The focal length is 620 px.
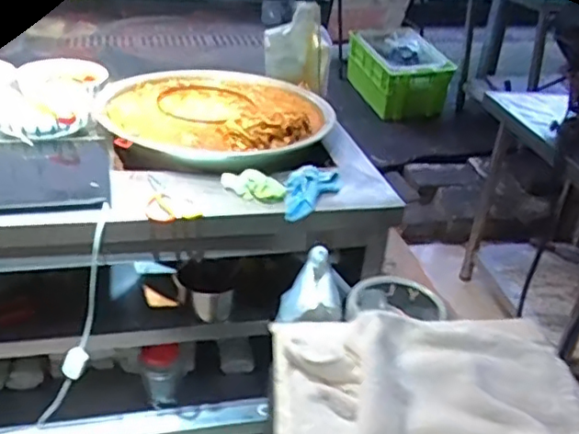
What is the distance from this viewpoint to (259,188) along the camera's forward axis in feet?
4.174

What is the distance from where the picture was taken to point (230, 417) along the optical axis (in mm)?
1536

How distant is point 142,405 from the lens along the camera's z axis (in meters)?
1.645

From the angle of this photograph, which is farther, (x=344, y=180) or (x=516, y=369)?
(x=344, y=180)

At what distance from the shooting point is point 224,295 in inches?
56.06

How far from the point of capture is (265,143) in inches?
55.40

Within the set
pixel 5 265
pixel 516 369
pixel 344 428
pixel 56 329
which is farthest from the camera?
pixel 56 329

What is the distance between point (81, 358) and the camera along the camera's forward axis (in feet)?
4.223

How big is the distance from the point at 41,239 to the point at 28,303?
1.258 ft

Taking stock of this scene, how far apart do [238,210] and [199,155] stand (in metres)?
0.199

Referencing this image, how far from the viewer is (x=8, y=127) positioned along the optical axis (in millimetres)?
1405

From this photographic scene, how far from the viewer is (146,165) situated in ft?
4.534

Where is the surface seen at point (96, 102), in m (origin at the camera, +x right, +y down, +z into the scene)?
(-0.489, -0.290, 1.568)

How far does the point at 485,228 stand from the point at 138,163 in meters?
1.906

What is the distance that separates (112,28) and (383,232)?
52.73 inches

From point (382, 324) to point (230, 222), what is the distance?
56.9cm

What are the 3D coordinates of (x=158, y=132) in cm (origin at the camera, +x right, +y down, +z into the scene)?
(-31.1, -20.0, 147.3)

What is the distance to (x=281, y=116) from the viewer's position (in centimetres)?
148.1

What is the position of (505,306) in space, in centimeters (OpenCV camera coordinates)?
(81.4, 33.9, 234.3)

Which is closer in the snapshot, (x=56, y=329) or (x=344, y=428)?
(x=344, y=428)

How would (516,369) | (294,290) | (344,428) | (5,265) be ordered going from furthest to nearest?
(294,290) → (5,265) → (516,369) → (344,428)

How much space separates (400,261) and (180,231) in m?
1.618

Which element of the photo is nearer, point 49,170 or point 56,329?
point 49,170
